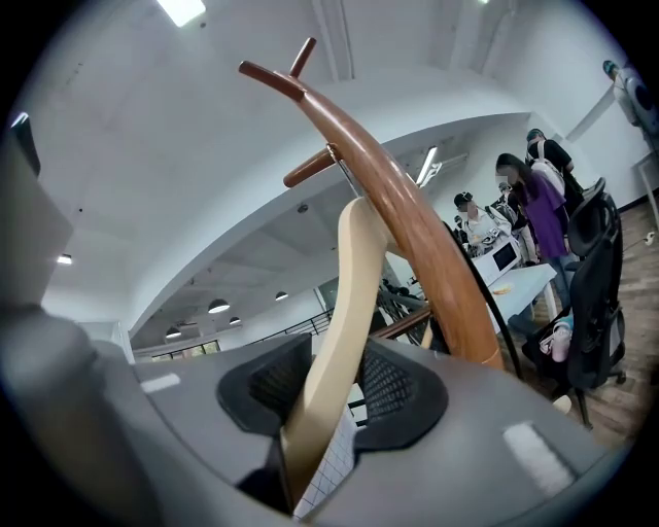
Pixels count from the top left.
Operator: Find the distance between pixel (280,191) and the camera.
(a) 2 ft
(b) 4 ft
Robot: b
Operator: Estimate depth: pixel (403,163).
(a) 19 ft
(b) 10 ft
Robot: b
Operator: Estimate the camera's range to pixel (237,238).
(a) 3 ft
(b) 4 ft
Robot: b
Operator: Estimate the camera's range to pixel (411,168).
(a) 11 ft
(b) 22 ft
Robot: a
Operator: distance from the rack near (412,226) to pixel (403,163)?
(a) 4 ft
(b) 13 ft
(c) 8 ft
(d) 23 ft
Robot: b
